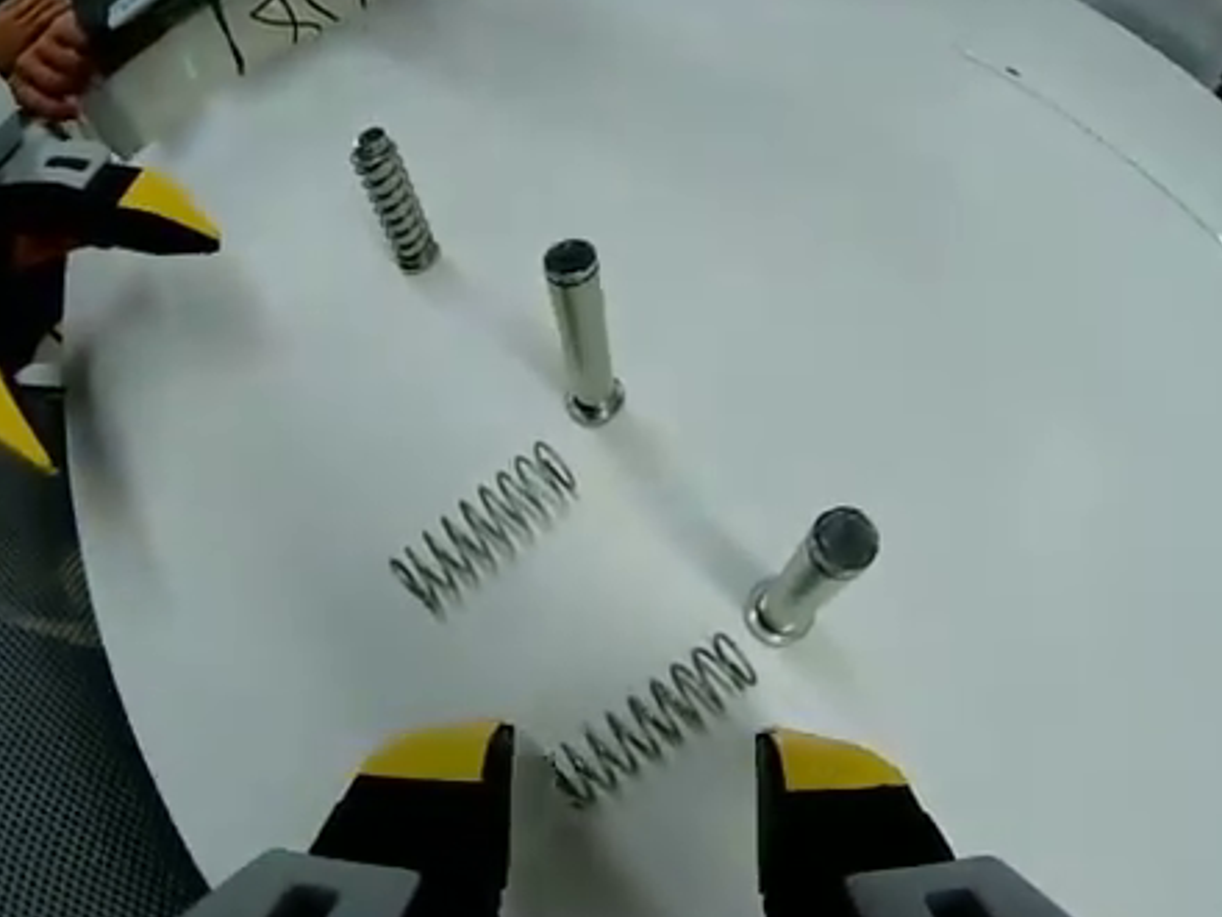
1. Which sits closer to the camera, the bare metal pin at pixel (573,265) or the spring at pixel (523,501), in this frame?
The bare metal pin.
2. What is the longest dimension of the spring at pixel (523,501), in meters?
0.056 m.
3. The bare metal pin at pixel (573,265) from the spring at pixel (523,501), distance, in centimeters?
6.7 cm.
